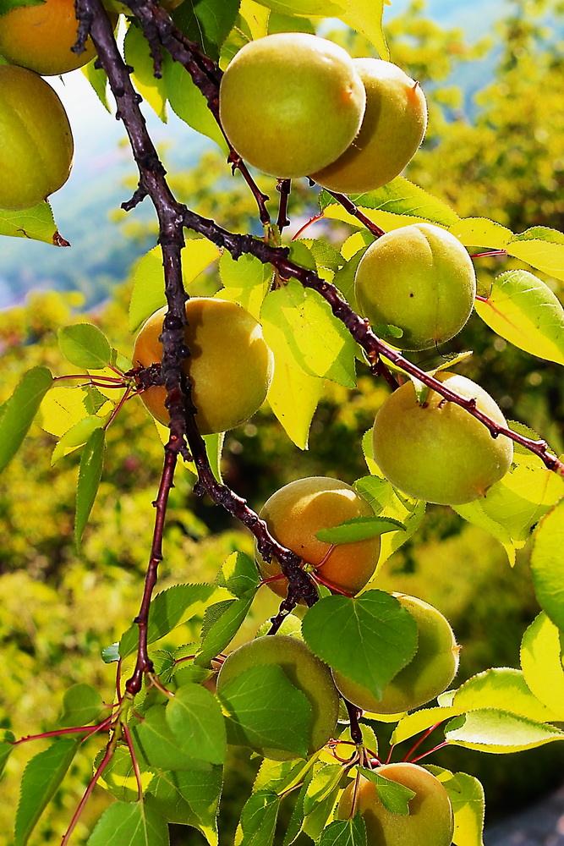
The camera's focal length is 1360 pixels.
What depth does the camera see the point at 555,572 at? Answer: Around 15.6 inches
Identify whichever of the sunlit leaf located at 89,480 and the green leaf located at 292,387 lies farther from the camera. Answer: The green leaf
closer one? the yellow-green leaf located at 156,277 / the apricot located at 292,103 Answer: The apricot
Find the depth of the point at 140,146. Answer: Around 17.6 inches
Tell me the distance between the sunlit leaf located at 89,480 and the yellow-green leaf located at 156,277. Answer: Around 3.9 inches
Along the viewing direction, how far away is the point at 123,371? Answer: Around 18.7 inches
